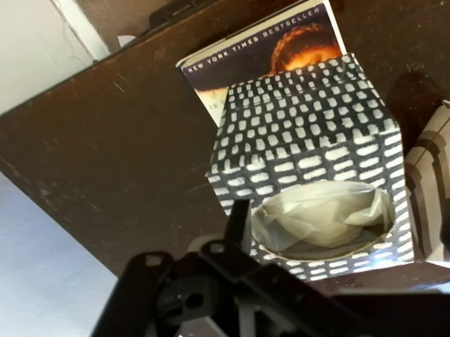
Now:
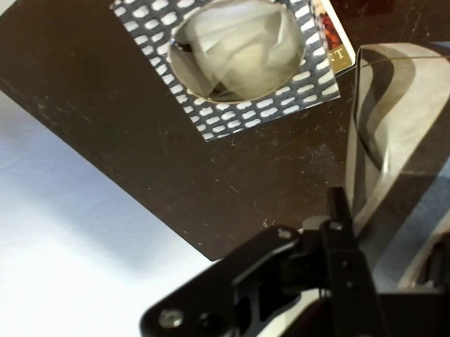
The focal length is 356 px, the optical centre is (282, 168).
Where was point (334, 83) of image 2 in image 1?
[410, 251]
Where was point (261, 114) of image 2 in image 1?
[330, 271]
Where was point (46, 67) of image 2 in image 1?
[62, 156]
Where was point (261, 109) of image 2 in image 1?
[332, 267]
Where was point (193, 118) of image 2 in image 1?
hidden
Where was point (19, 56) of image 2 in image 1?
[34, 143]
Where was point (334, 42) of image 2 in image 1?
hidden
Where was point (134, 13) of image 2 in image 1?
[229, 182]
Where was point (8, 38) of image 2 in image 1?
[25, 125]
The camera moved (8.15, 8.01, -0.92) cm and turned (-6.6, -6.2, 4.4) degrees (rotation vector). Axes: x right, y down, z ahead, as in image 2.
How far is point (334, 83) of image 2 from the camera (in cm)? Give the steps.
Same point in image 1: (410, 251)
Lens distortion: small
Without the rotation = (410, 251) rotated by (6.6, 6.2, -4.4) degrees = (457, 200)
Disparity in x = 457 - 334 = 123 px
Pixels from centre = 457 - 282 = 175 px
Depth = (focal length * move right - pixels from centre * move ahead) / disparity = (356 * 8.15 - 175 * (-0.92)) / 123 = (2901.4 - (-161)) / 123 = 3062.4 / 123 = 24.9 cm
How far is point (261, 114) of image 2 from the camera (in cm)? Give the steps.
Same point in image 1: (330, 271)
Lens distortion: small
Without the rotation = (330, 271) rotated by (6.6, 6.2, -4.4) degrees = (374, 224)
Disparity in x = 374 - 261 = 113 px
Pixels from centre = 374 - 282 = 92 px
Depth = (focal length * move right - pixels from centre * move ahead) / disparity = (356 * 8.15 - 92 * (-0.92)) / 113 = (2901.4 - (-84.64)) / 113 = 2986.04 / 113 = 26.4 cm
